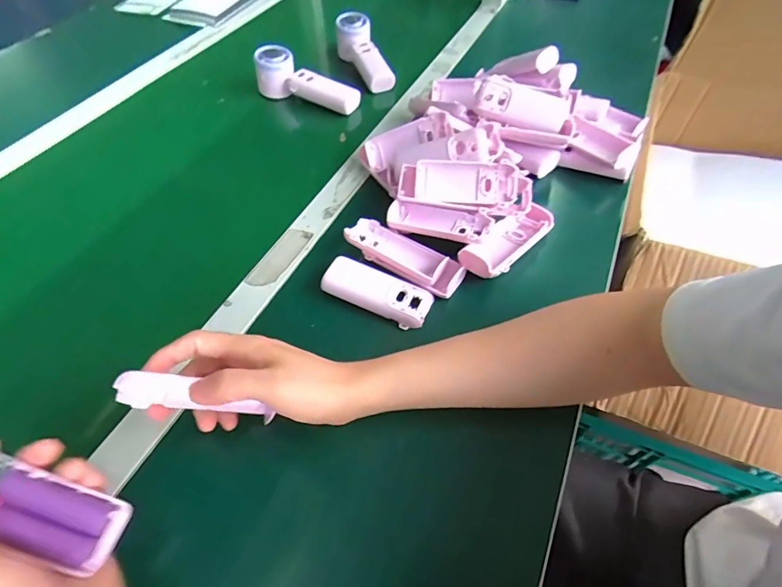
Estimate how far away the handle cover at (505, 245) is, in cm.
45.3
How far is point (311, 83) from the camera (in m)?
0.616
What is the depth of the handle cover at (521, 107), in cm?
51.7
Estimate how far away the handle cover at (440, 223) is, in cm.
45.8
